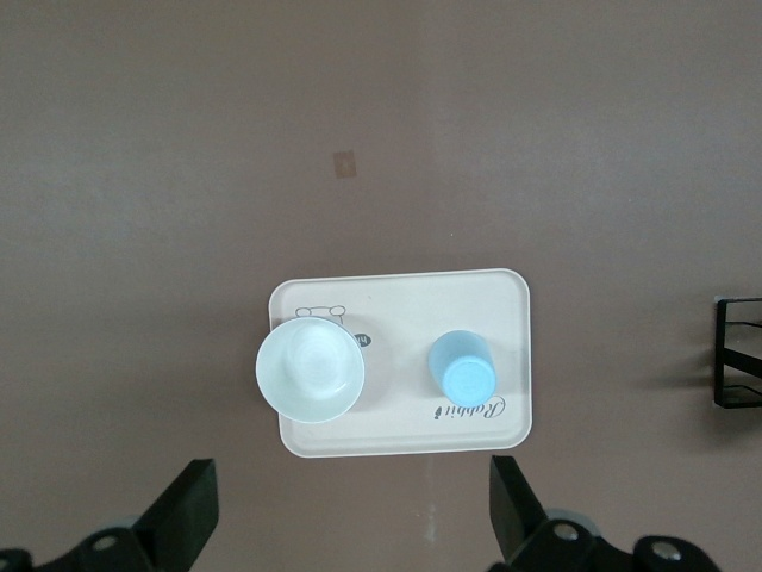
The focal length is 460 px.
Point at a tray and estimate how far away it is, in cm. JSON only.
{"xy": [395, 315], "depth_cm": 55.1}
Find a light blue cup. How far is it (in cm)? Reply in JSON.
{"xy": [461, 366], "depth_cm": 47.0}
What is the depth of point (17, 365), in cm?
57.0
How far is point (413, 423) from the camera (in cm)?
56.6
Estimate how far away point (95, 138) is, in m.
0.534
